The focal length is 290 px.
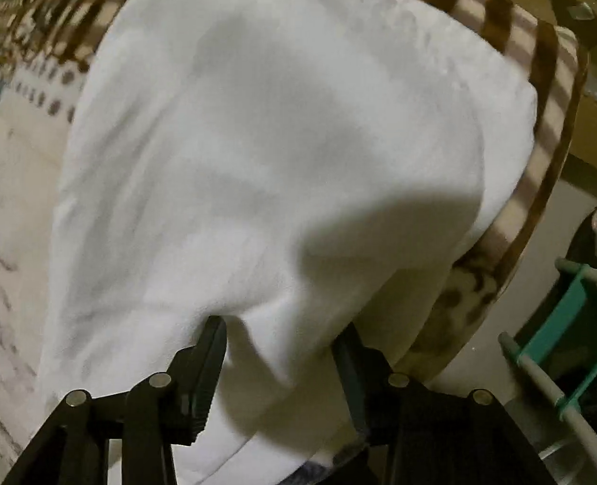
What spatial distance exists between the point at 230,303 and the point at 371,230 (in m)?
0.066

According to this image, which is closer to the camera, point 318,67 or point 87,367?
point 318,67

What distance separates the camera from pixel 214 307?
0.120 metres

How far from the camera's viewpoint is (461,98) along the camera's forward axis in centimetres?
10.0

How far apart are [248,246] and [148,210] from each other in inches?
2.07

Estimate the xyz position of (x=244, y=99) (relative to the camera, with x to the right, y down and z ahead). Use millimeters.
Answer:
(-21, -59, 109)

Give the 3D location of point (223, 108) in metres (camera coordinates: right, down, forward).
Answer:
(-0.031, -0.056, 0.111)

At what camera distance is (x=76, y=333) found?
13.7 cm

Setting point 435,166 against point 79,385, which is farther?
point 79,385

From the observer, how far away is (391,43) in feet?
0.324

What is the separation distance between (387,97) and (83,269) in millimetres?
168

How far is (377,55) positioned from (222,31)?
0.068 m

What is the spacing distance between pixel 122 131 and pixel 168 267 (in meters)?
0.071

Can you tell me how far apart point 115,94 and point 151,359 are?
13.7 centimetres

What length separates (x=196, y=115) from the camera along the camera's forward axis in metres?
0.113

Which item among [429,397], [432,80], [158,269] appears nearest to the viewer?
[429,397]

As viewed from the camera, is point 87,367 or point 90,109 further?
point 87,367

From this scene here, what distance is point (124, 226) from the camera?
0.124 metres

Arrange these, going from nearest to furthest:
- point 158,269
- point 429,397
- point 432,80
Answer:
1. point 429,397
2. point 432,80
3. point 158,269

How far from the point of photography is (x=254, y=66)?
0.106 metres

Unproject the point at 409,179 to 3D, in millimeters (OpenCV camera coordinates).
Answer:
(43, -24, 105)

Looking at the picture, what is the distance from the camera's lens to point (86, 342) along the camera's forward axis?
0.453ft

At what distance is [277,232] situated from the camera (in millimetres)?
115
